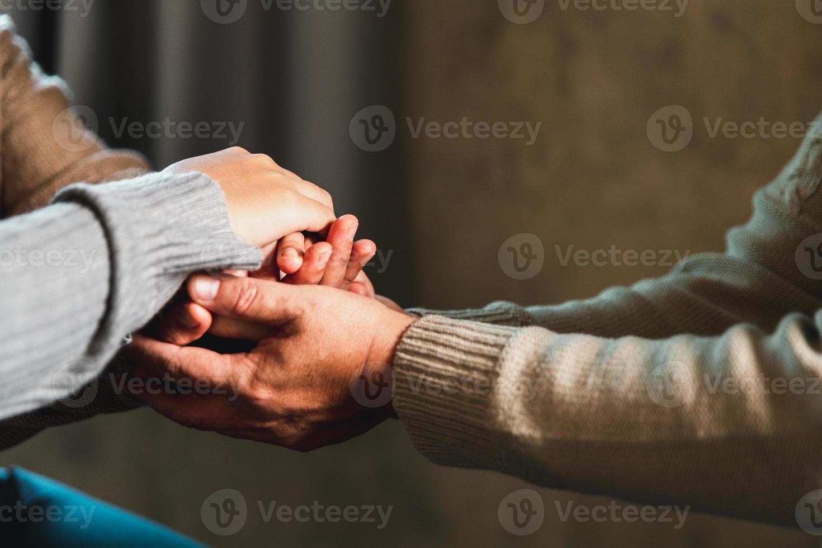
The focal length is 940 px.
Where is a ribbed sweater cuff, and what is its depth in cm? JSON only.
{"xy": [159, 238], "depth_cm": 48.6}
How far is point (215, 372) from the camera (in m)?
0.55
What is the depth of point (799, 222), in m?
0.66
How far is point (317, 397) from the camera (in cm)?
55.7
